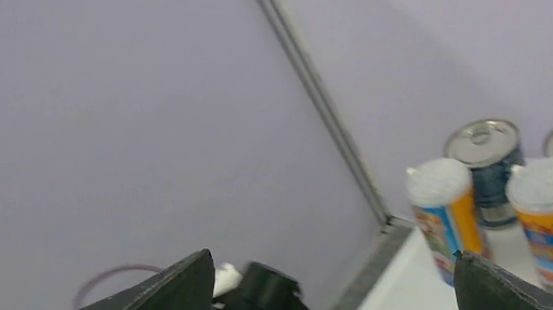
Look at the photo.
Looking at the image, the pale-lidded can at pixel [485, 145] is positioned relative to the colourful can at pixel [552, 196] in this vertical direction: up.
The gripper backs away from the colourful can at pixel [552, 196] by moving to the left.
Best lateral move for the gripper to clear the pale-lidded can at pixel [485, 145]: left.
